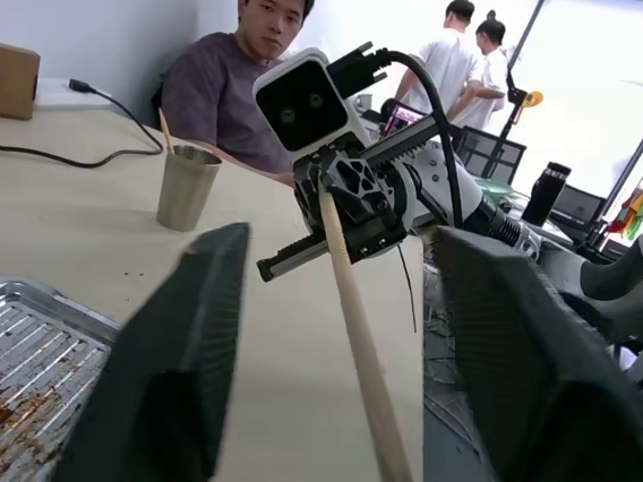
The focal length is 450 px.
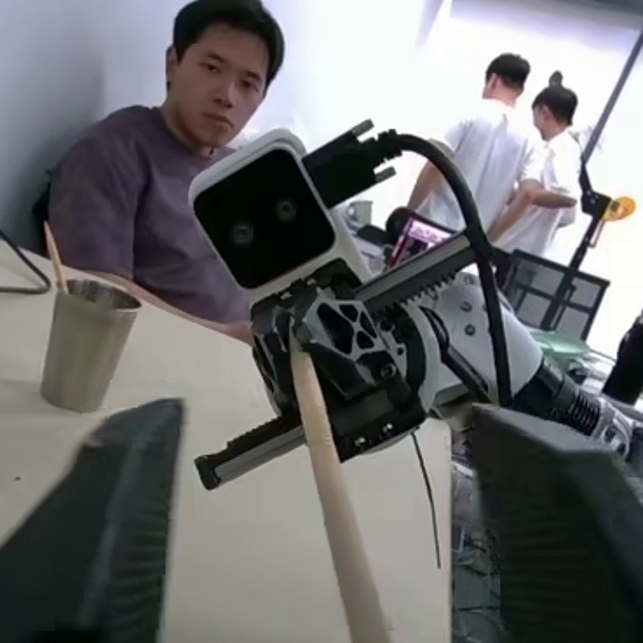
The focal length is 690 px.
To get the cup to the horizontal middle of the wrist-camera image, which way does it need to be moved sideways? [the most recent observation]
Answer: Right
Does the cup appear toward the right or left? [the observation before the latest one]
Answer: Left
